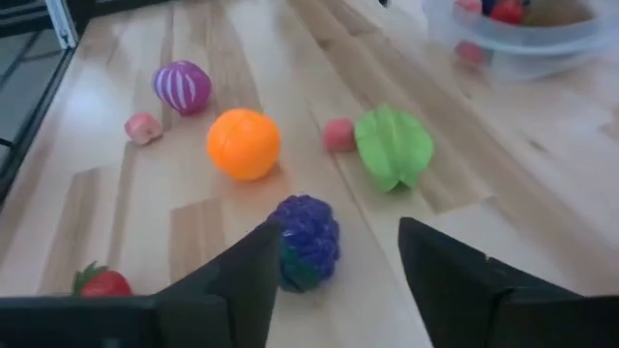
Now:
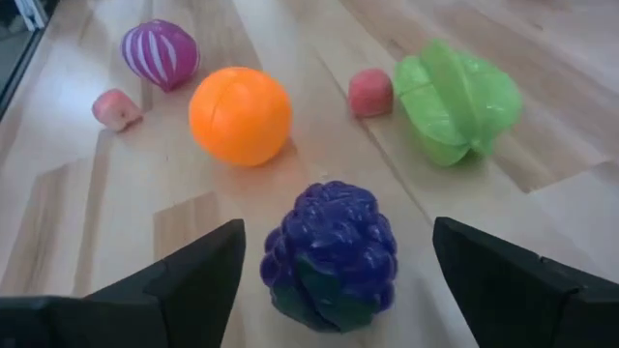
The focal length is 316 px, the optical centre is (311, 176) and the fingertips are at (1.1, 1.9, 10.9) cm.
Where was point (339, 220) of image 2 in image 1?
[303, 218]
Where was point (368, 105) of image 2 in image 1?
[336, 144]
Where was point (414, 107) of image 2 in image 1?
[365, 149]
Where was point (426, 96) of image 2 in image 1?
[373, 142]
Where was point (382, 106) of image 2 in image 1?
[346, 145]
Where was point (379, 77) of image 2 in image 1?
[345, 125]
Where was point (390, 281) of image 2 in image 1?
[332, 260]
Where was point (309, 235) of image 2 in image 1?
[284, 226]
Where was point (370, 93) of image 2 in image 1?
[338, 135]
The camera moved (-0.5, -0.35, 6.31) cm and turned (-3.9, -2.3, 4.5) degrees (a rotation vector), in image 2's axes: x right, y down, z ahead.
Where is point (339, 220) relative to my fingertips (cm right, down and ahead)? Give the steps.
In image 1: (303, 218)
Lens distortion: small
Without the rotation = (303, 218) rotated by (3.9, 2.3, -4.5) degrees = (318, 196)
Disparity in y = 196 - 220 = -24 px
Pixels from centre = 196 - 176 = 20 px
Depth = (focal length * move down - pixels from centre * move ahead) / disparity = (316 * (-0.35) - 20 * 6.31) / (-24) = (-110.6 - 126.2) / (-24) = -236.8 / (-24) = 9.9 cm
Right of the camera = (x - centre x) * depth / focal length = (339 - 311) * 9.9 / 316 = 0.9 cm
Down from the camera = (y - centre y) * depth / focal length = (220 - 176) * 9.9 / 316 = 1.4 cm
From the fingertips = (right, down, depth) - fingertips = (0.9, 1.4, 9.9) - (1.1, 1.9, 10.9) = (-0.2, -0.5, -1.0) cm
Would the fingertips close on that exact spot? yes
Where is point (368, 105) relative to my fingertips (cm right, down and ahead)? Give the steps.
In image 1: (336, 144)
Lens distortion: small
Without the rotation = (336, 144) rotated by (3.9, 2.3, -4.5) degrees = (346, 120)
Disparity in x = 346 - 368 = -22 px
Pixels from centre = 346 - 311 = 35 px
Depth = (focal length * move right - pixels from centre * move ahead) / disparity = (316 * (-0.5) - 35 * 6.31) / (-22) = (-158 - 220.85) / (-22) = -378.85 / (-22) = 17.2 cm
Right of the camera = (x - centre x) * depth / focal length = (368 - 311) * 17.2 / 316 = 3.1 cm
Down from the camera = (y - centre y) * depth / focal length = (105 - 176) * 17.2 / 316 = -3.9 cm
From the fingertips = (right, down, depth) - fingertips = (3.1, -3.9, 17.2) - (1.1, 1.9, 10.9) = (2.0, -5.8, 6.3) cm
Would the fingertips close on that exact spot? no
